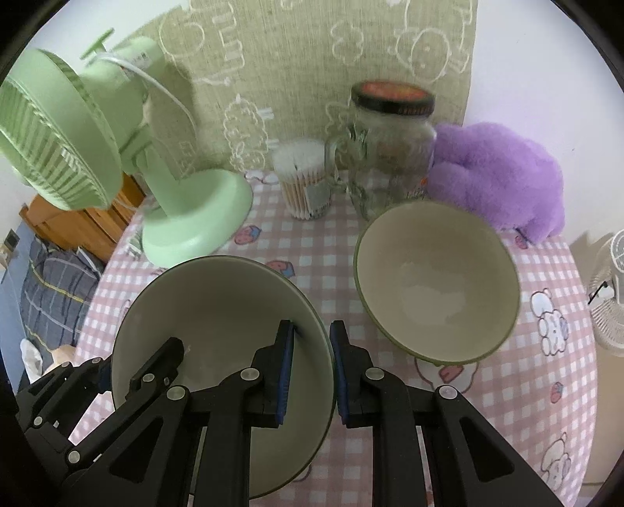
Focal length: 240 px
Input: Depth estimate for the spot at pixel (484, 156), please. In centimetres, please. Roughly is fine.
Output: 19 centimetres.
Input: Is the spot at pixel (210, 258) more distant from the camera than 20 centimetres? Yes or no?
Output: No.
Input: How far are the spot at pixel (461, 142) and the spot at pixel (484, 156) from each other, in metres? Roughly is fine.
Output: 0.03 metres.
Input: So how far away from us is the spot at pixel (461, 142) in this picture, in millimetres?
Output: 204 millimetres.
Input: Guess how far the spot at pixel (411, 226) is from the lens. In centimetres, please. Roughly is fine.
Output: 17 centimetres.
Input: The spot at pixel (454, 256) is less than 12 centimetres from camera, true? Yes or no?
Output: No.
